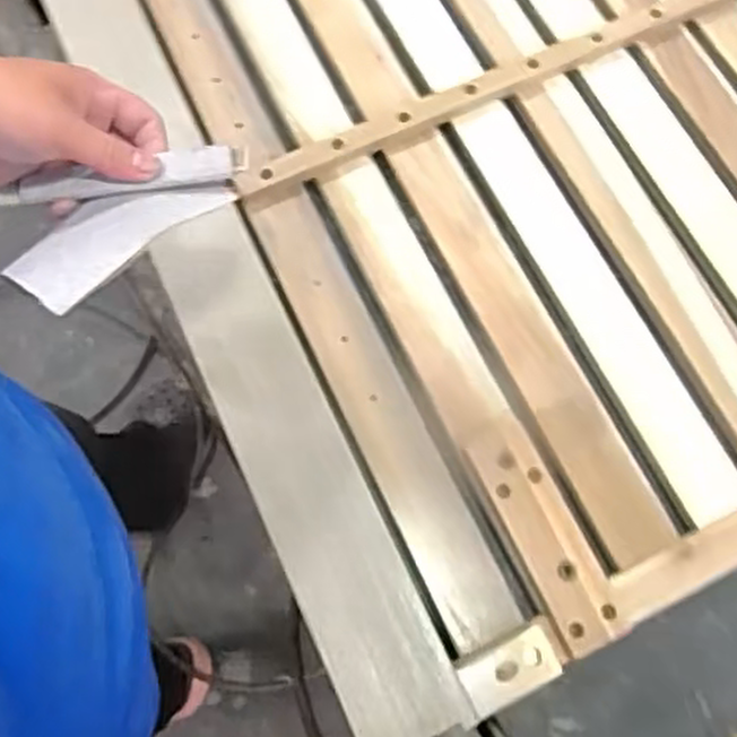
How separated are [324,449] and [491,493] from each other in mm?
119

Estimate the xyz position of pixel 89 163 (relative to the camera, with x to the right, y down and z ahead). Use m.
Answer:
(-0.143, -0.107, 0.437)

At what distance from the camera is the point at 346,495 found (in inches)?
21.88

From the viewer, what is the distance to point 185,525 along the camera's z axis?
1.299 meters

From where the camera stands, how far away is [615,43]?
702mm

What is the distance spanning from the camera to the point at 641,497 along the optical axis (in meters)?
0.608

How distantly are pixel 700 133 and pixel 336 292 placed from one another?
12.78 inches

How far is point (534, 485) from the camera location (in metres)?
0.589

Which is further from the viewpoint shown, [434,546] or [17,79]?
[434,546]

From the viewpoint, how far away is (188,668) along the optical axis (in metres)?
1.142

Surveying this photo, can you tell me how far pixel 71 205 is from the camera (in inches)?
18.09

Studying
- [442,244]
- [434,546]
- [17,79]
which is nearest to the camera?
[17,79]

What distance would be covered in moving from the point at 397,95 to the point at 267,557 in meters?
0.802

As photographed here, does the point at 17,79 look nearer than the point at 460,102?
Yes

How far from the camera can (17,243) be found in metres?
1.336

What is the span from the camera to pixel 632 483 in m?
0.610

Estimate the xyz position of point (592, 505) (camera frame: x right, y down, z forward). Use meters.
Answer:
(0.154, 0.092, 0.607)

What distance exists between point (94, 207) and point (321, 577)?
0.843ft

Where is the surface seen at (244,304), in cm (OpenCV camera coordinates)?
(-8.5, -4.6, 59.1)

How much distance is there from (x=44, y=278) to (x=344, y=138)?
12.66 inches

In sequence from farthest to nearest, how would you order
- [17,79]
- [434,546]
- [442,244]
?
[442,244], [434,546], [17,79]

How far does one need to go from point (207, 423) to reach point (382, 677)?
0.808 metres

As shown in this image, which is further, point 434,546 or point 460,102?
point 460,102
